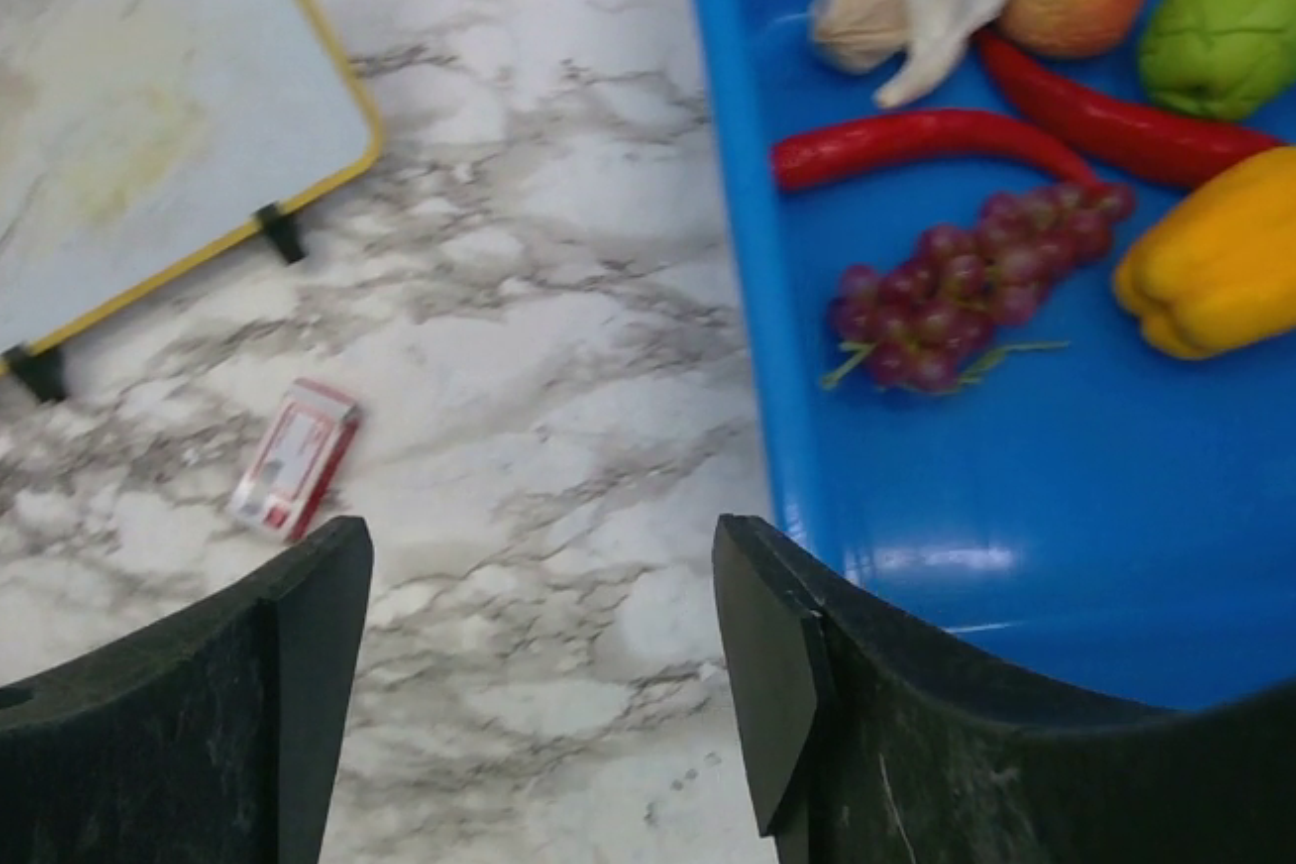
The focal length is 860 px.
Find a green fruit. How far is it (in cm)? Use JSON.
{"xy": [1239, 28], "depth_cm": 35.0}
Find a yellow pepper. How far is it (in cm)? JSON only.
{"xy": [1267, 256], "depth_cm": 32.3}
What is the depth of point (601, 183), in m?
0.443
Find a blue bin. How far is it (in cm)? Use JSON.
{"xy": [1134, 514], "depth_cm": 36.6}
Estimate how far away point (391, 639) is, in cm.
40.3
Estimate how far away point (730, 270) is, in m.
0.422
